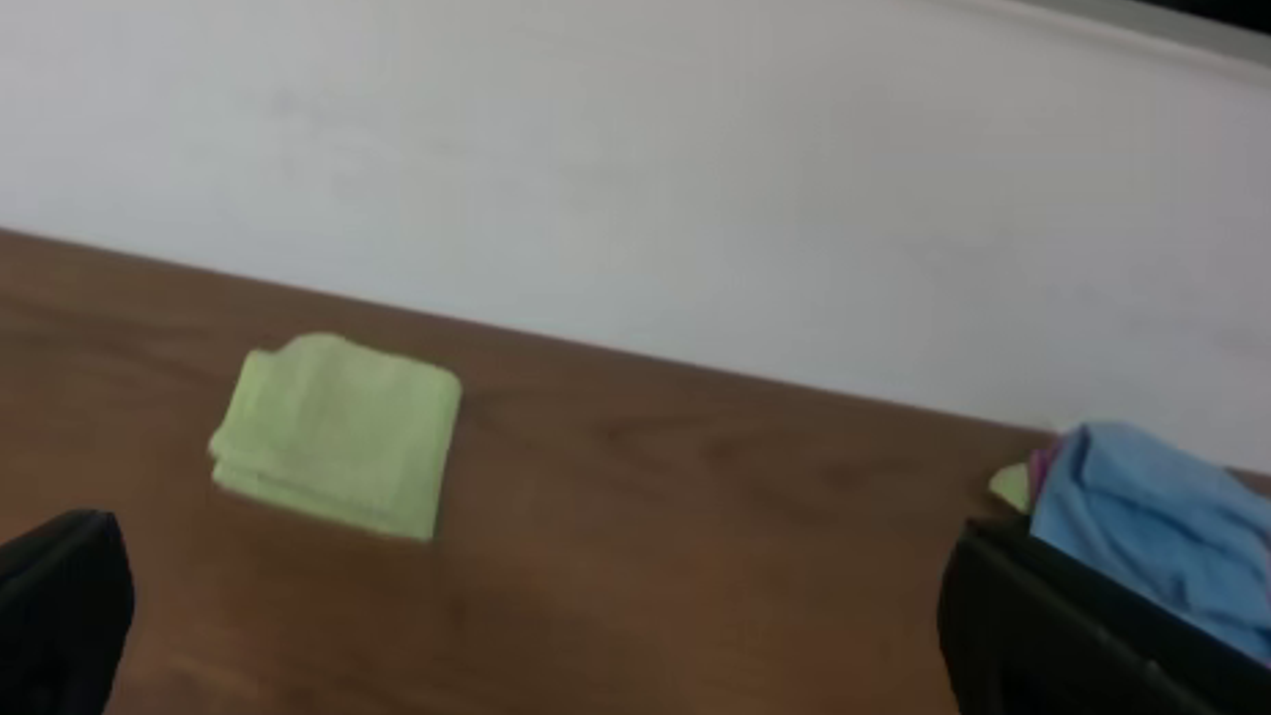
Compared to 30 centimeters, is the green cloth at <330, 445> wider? no
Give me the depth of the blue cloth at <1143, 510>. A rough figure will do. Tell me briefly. Depth: 66 centimeters.
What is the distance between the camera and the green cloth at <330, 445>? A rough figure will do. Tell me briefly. Roughly 61 centimeters.
